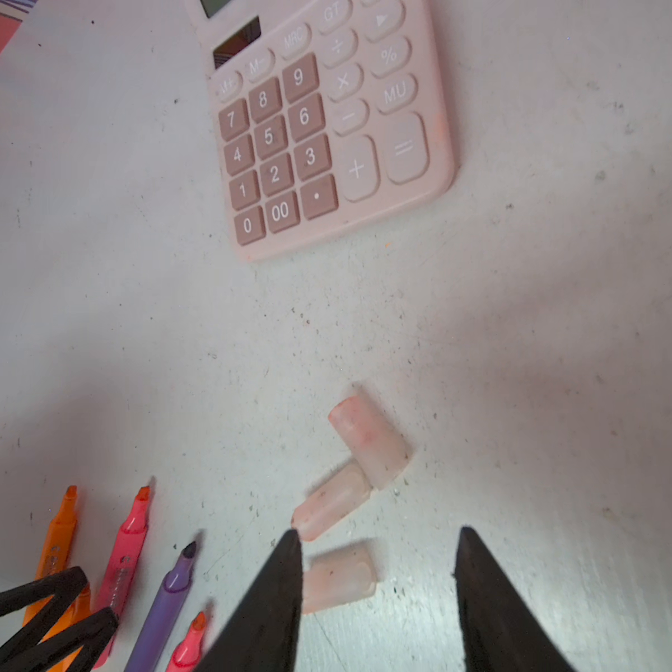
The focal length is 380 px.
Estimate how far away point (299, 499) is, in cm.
18.1
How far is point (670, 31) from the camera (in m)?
0.121
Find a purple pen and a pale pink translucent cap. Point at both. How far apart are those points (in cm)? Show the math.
Purple pen: at (175, 586), depth ≈ 20.5 cm
Pale pink translucent cap: at (377, 444), depth ≈ 15.3 cm
Gap across the image ≈ 13.9 cm
Depth gap = 20.5 - 15.3 = 5.2 cm
Distance = sqrt(gap across the image^2 + depth gap^2) = sqrt(13.9^2 + 5.2^2) = 14.8 cm
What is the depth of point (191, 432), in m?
0.221
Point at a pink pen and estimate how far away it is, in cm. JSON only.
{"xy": [119, 575], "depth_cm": 23.2}
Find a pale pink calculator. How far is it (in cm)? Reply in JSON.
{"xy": [324, 82], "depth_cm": 16.4}
